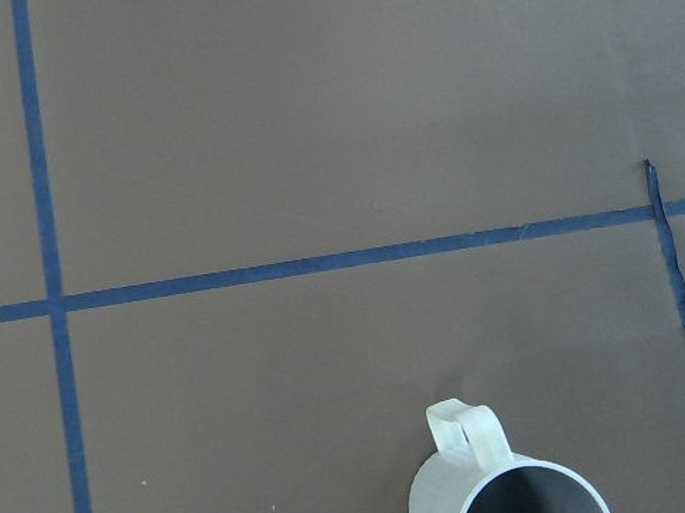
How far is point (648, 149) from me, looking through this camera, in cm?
46.7cm

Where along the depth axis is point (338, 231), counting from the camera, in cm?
42.6cm

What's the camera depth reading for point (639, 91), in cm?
47.3cm

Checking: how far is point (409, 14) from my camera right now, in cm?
45.5cm

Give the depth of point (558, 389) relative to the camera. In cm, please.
43.2cm

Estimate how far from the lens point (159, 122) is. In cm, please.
41.8cm

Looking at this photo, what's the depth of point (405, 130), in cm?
44.3cm

